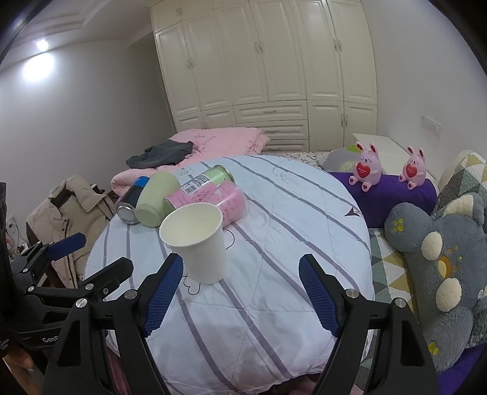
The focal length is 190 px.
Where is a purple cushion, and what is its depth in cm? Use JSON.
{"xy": [376, 203], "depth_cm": 55.2}
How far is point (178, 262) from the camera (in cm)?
10.6
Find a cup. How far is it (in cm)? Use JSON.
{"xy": [191, 231], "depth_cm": 22.2}
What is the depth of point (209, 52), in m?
1.477
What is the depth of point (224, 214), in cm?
28.9
